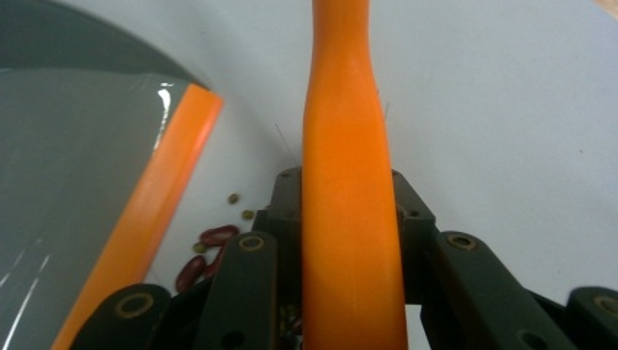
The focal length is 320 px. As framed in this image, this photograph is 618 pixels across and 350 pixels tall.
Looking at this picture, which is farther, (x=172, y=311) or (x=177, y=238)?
(x=177, y=238)

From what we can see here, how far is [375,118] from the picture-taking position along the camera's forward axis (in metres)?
0.085

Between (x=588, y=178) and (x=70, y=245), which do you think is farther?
(x=588, y=178)

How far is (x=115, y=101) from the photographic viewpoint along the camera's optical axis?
0.147 metres

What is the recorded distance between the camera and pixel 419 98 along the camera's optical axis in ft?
0.547

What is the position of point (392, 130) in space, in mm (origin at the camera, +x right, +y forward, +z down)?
(42, 159, -22)

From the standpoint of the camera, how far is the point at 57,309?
118 millimetres

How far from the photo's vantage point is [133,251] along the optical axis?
0.124 m

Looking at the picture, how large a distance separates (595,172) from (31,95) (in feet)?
0.914

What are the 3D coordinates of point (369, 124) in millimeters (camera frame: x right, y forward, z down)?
(16, 84, -13)

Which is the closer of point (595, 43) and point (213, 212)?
point (213, 212)

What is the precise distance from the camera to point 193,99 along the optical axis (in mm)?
147

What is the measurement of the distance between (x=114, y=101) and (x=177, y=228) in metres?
0.068

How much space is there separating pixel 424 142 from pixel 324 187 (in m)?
0.100

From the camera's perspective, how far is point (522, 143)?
165 millimetres

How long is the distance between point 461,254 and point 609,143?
0.171 meters

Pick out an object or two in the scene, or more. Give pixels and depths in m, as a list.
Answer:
- dustpan (66, 168): 0.135 m
- orange brush handle (346, 146): 0.082 m

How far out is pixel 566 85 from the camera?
18.0cm
